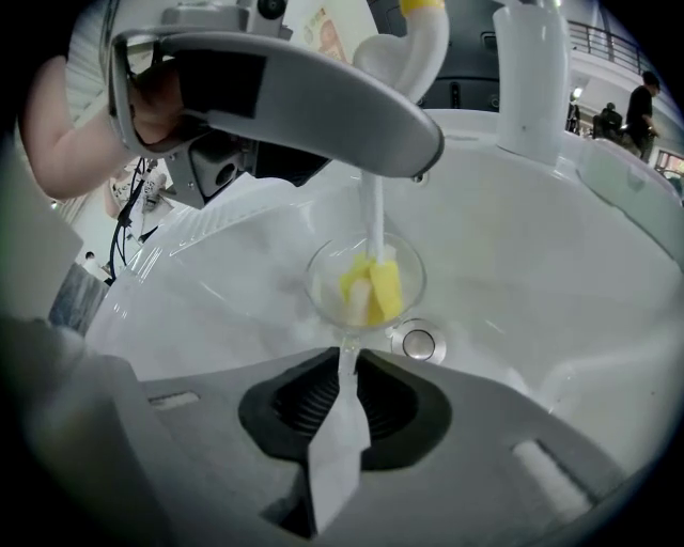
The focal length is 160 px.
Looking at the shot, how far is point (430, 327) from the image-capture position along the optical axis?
0.157 m

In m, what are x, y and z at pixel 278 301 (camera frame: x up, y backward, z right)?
(-0.040, -0.192, -0.085)

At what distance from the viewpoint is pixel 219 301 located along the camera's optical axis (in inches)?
7.27

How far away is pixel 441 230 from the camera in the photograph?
0.148m

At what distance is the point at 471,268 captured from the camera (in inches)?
5.22

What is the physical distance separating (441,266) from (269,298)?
0.676ft

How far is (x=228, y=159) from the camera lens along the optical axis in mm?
73

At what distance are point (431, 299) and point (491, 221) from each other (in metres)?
0.098

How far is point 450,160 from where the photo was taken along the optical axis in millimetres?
111

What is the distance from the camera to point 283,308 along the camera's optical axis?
190mm

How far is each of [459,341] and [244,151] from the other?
251mm

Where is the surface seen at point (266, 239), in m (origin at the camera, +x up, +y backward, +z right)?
(0.043, -0.215, -0.113)

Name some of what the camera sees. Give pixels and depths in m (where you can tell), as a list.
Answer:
- cup [324, 281]
- drain [418, 342]: 0.153 m

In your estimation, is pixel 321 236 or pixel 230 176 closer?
pixel 230 176

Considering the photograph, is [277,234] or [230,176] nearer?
[230,176]

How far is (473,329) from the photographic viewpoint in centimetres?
13.5

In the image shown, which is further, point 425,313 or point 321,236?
point 321,236

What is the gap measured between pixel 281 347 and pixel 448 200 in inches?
9.26
